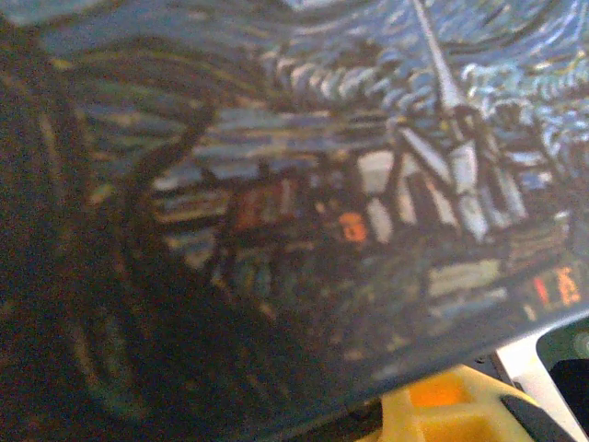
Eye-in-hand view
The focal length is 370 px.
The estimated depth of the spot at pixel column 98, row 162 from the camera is 2.6 inches.
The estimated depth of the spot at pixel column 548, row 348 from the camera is 5.7 inches.
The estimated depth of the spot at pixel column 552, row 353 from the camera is 5.6 inches.
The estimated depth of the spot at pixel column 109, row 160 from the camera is 2.6 inches.
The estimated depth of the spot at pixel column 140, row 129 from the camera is 2.7 inches.
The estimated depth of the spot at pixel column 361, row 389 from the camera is 2.5 inches.
